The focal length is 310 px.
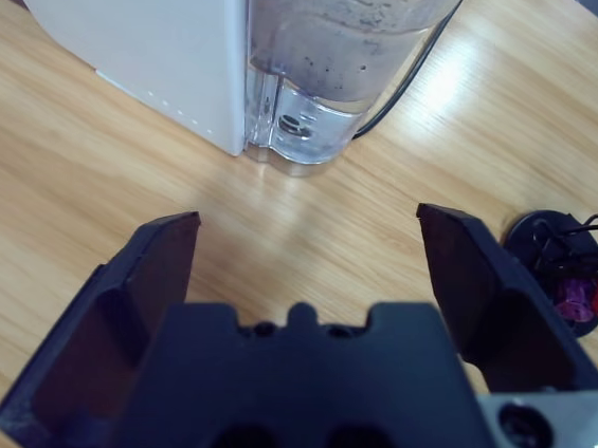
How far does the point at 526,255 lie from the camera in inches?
10.34

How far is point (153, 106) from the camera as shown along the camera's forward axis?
23.9 centimetres

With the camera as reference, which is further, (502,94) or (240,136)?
(502,94)

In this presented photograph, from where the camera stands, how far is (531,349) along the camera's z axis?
0.07 meters

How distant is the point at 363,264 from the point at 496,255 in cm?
16.4

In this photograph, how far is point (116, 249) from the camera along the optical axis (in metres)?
0.21

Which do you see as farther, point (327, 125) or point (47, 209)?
point (47, 209)

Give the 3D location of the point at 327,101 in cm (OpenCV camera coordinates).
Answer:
(1.4, -6.2, 16.0)

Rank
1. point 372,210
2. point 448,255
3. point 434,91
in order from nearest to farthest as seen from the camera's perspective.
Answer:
1. point 448,255
2. point 372,210
3. point 434,91

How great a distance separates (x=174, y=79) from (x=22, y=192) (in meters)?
0.13

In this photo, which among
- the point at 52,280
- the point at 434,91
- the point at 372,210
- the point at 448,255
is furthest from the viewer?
the point at 434,91

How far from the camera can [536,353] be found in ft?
0.22

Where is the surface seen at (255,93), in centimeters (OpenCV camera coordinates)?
(-2.4, -7.2, 17.4)

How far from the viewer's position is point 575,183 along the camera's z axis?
0.30m

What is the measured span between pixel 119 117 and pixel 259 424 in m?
0.26

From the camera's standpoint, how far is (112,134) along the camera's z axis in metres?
0.23

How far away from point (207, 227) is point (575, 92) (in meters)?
0.41

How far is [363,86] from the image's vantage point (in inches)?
5.77

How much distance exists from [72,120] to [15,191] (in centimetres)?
6.3

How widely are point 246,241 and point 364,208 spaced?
99mm

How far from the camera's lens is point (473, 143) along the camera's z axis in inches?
11.49

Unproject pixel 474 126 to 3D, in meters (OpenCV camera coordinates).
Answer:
(0.166, -0.092, 0.297)
